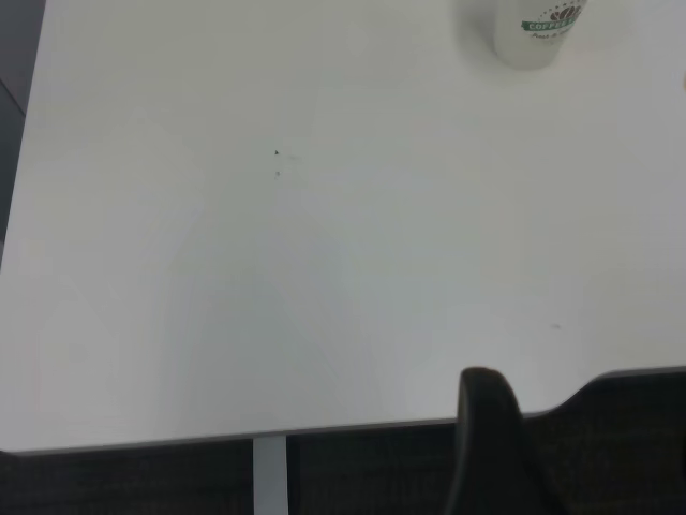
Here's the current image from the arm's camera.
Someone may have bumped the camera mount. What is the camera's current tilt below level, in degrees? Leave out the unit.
65
